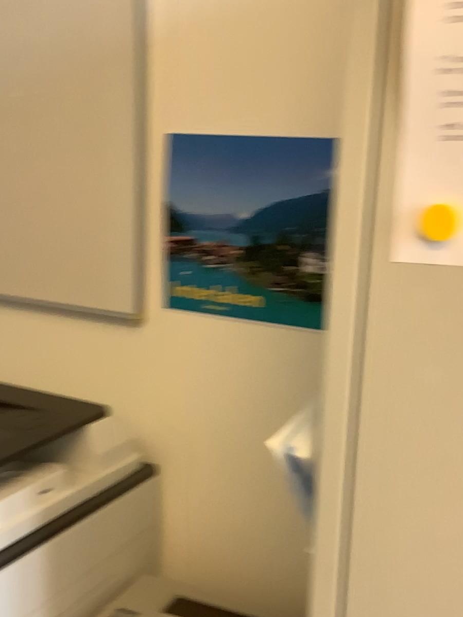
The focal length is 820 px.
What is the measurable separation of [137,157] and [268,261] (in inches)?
11.3

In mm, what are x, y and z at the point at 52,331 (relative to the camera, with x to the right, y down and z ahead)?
(-338, 44, 1548)

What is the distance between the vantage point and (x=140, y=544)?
139 cm

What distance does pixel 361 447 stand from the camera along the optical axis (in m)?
0.73

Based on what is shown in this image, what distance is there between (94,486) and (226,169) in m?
0.54

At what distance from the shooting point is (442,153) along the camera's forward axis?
0.66 meters

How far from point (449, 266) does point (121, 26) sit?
2.90ft

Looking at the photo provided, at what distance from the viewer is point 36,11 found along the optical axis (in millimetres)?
1430

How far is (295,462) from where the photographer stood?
3.24 ft

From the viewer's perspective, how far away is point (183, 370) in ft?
4.69

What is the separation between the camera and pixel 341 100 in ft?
2.35

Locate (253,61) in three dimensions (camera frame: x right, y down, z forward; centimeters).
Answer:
(3, -38, 128)

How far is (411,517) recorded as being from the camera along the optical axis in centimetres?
72

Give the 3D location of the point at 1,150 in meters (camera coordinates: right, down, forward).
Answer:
(-0.42, -0.29, 1.52)

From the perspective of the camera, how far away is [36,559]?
3.73 feet

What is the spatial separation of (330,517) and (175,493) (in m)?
0.75
